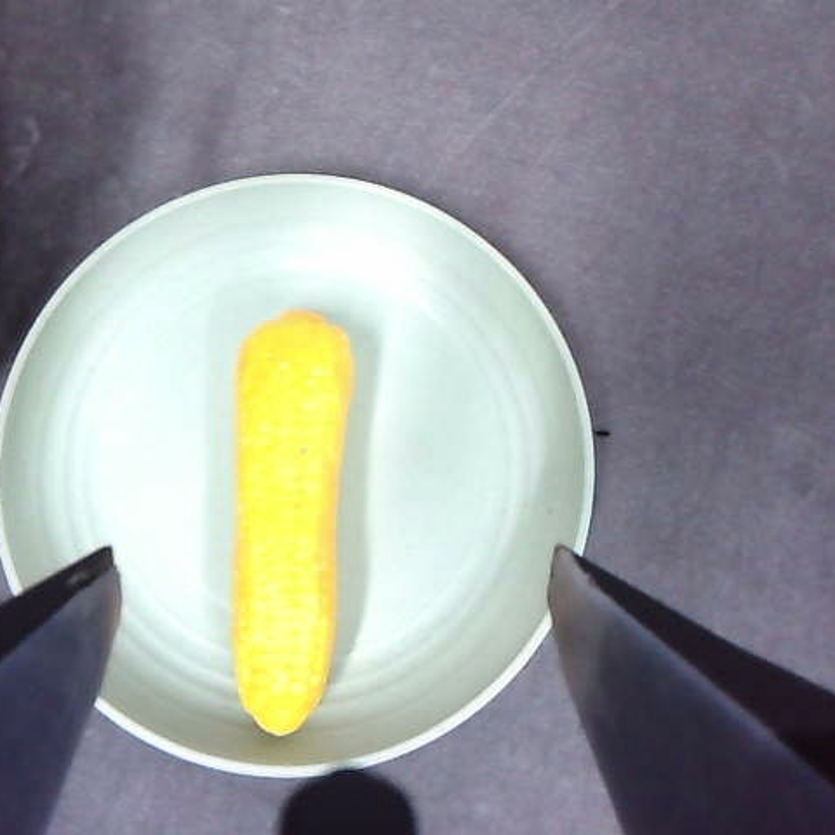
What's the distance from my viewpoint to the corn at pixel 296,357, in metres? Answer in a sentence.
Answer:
The distance between the lens and the corn at pixel 296,357 is 0.255 metres.
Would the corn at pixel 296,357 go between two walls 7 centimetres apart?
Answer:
yes
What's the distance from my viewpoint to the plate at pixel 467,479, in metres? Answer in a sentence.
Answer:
From the viewpoint of this photo, the plate at pixel 467,479 is 0.283 metres away.
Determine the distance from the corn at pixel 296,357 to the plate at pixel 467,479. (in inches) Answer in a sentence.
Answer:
Measured point to point, the corn at pixel 296,357 and the plate at pixel 467,479 are 3.1 inches apart.
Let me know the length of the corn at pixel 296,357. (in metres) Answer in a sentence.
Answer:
The physical length of the corn at pixel 296,357 comes to roughly 0.135 metres.
